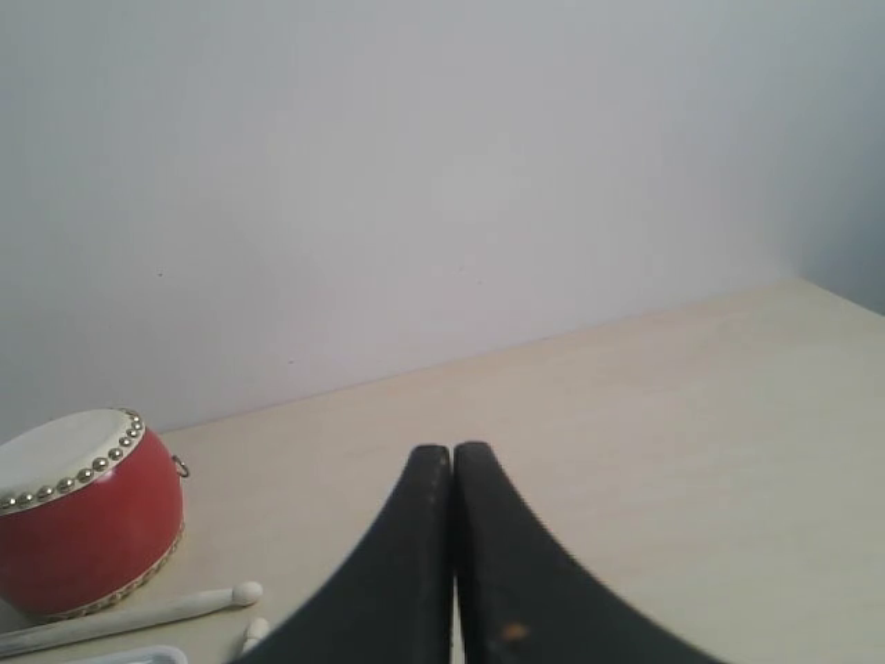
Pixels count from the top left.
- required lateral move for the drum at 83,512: Left.
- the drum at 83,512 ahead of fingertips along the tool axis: 27.2 cm.
